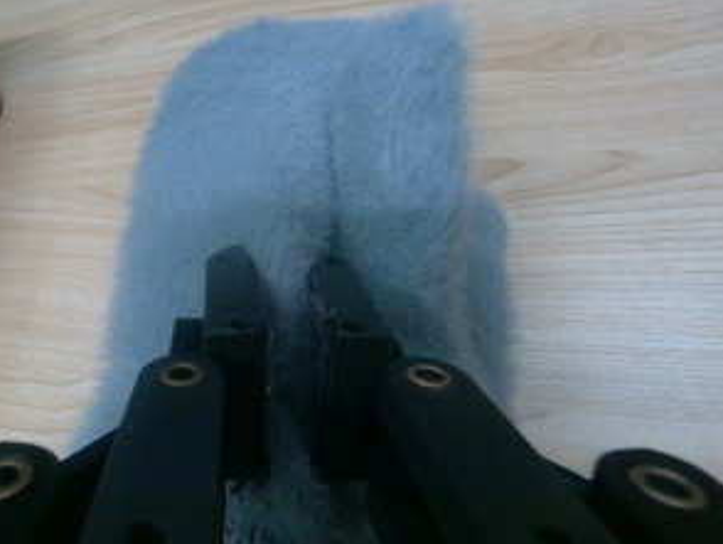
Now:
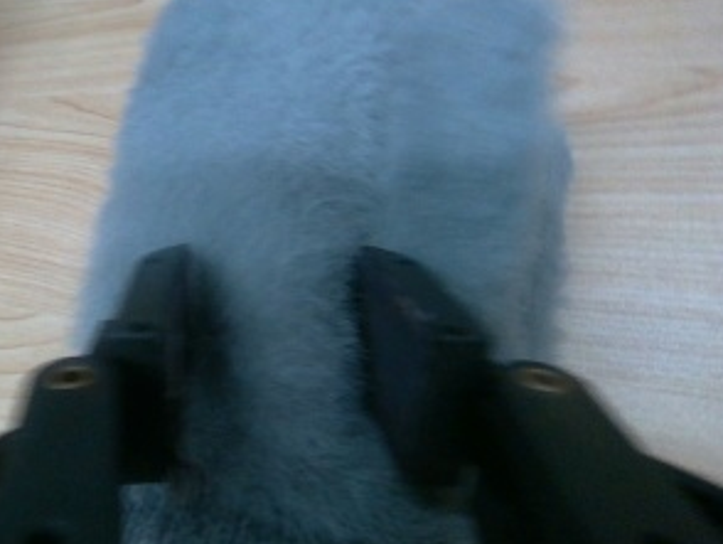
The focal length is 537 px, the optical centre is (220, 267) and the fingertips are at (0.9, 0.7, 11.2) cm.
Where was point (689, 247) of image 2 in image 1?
[618, 296]
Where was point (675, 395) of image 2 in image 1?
[616, 415]
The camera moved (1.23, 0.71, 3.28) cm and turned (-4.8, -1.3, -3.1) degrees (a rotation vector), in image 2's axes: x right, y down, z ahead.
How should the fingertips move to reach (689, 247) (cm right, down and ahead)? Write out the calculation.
In image 1: (618, 296)
Lens distortion: small
With the camera's turn undone = (618, 296) rotated by (4.8, 1.3, 3.1) degrees = (635, 273)
Shift in x = 635 - 689 = -54 px
Pixels from centre = 635 - 220 = 415 px
Depth = (focal length · move right - pixels from centre · move ahead) / shift = (537 · 1.23 - 415 · 3.28) / (-54) = (660.51 - 1361.2) / (-54) = -700.69 / (-54) = 13.0 cm
Right of the camera = (x - centre x) · depth / focal length = (689 - 220) · 13.0 / 537 = 11.4 cm
Down from the camera = (y - centre y) · depth / focal length = (247 - 267) · 13.0 / 537 = -0.5 cm
Offset = (right, down, depth) - fingertips = (11.4, -0.5, 13.0) - (0.9, 0.7, 11.2) = (10.5, -1.2, 1.8) cm
Between the fingers? no
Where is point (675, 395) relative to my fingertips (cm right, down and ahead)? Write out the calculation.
In image 1: (616, 415)
Lens distortion: small
With the camera's turn undone = (616, 415) rotated by (4.8, 1.3, 3.1) degrees = (619, 391)
Shift in x = 619 - 675 = -56 px
Pixels from centre = 619 - 220 = 399 px
Depth = (focal length · move right - pixels from centre · move ahead) / shift = (537 · 1.23 - 399 · 3.28) / (-56) = (660.51 - 1308.72) / (-56) = -648.21 / (-56) = 11.6 cm
Right of the camera = (x - centre x) · depth / focal length = (675 - 220) · 11.6 / 537 = 9.8 cm
Down from the camera = (y - centre y) · depth / focal length = (395 - 267) · 11.6 / 537 = 2.8 cm
Offset = (right, down, depth) - fingertips = (9.8, 2.8, 11.6) - (0.9, 0.7, 11.2) = (8.9, 2.1, 0.4) cm
Between the fingers? no
